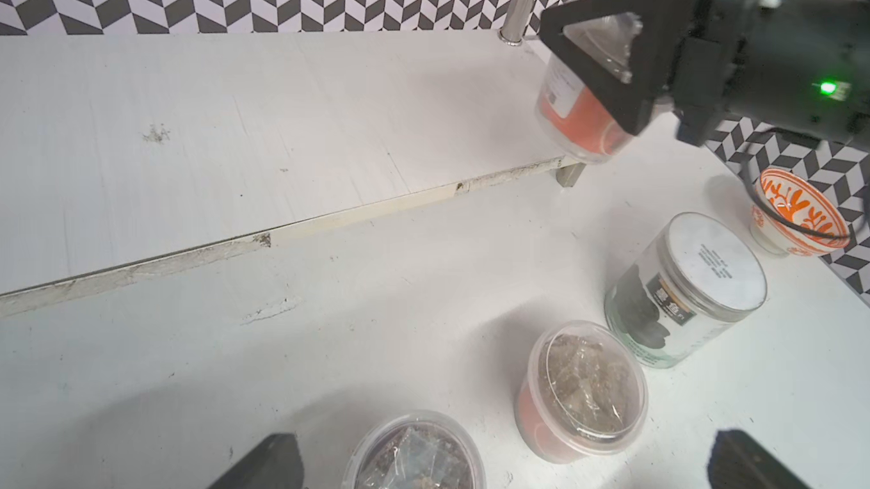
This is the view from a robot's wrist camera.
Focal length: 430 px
Input: In this image, how far are the gripper's fingertips from the white-lidded jar at (691, 292) (m)?
Output: About 0.256 m straight-line.
Input: Looking down the gripper's axis, how far ahead of the tips is the tubs at (585, 385) (m)?
Output: About 0.129 m, forward only.
Input: What side-to-side motion aligns the claw with the tubs at (585, 385) (m)?
Output: Approximately 0.062 m to the right.
